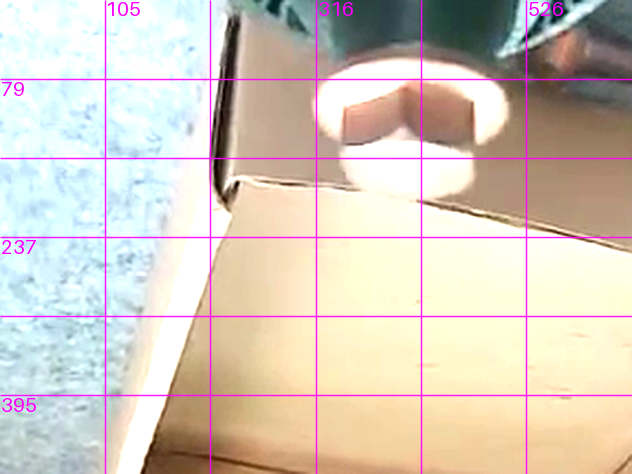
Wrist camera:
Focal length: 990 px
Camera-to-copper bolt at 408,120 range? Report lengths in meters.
0.103 m

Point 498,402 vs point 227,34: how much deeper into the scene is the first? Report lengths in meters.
0.127 m

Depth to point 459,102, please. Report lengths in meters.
0.107 m

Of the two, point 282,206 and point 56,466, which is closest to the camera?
point 282,206

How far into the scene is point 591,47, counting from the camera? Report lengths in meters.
0.236 m

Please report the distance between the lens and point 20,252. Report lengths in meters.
0.296 m

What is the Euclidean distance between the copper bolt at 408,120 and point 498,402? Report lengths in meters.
0.263 m

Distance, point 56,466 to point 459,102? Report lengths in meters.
0.313 m

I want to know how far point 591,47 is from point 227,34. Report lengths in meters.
0.086 m

